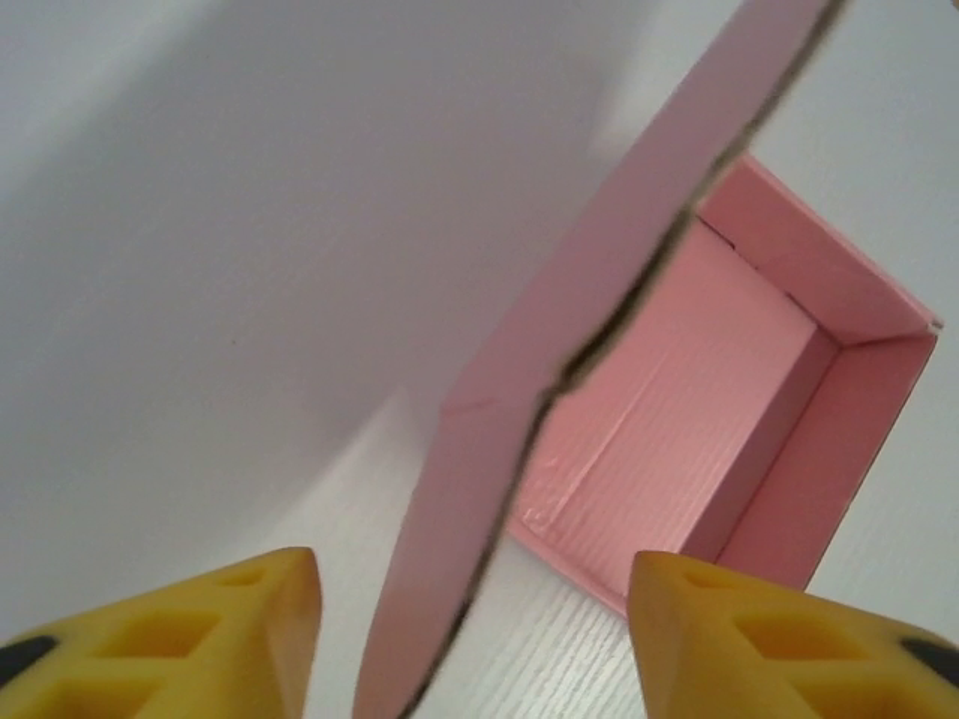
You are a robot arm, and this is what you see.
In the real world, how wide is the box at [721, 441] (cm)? 9.5 centimeters or so.
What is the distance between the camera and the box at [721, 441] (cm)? I'd say 23.2 centimeters.
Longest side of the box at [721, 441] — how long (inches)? About 6.1 inches.
